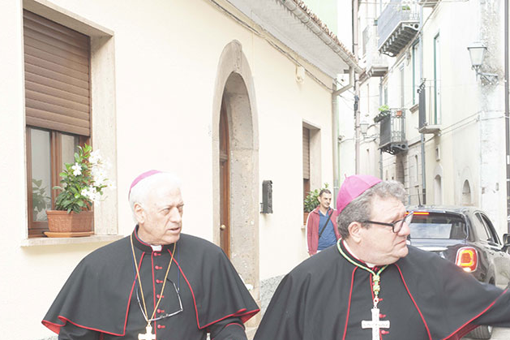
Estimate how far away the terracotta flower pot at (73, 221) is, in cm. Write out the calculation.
Opposite edges: (47, 221), (93, 221)
True span ≈ 34.7 cm
Span in the image = 93 − 47 = 46 px
Focal length ≈ 830 px
Depth = focal length × true span ÷ span in the image = 830 × 34.7 ÷ 46 = 626.1 cm
